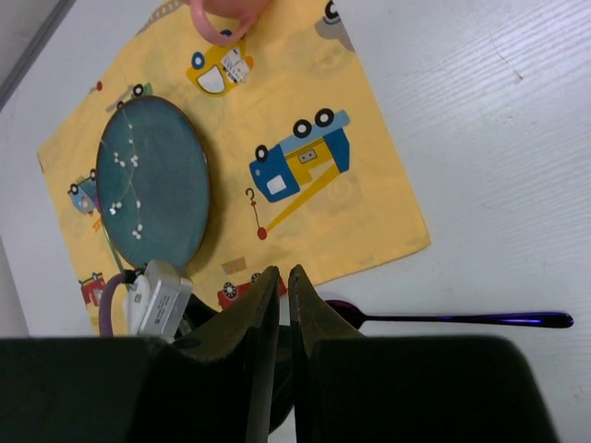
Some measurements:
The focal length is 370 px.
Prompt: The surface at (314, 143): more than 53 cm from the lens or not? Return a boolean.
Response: False

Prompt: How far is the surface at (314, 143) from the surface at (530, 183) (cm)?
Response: Approx. 17.7 cm.

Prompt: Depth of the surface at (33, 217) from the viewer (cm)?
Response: Approx. 66.3 cm.

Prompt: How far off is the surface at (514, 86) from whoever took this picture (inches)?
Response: Approx. 10.0 in.

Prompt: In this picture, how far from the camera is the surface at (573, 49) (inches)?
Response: Approx. 9.2 in.

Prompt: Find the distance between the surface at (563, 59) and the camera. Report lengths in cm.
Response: Approx. 23.8 cm.

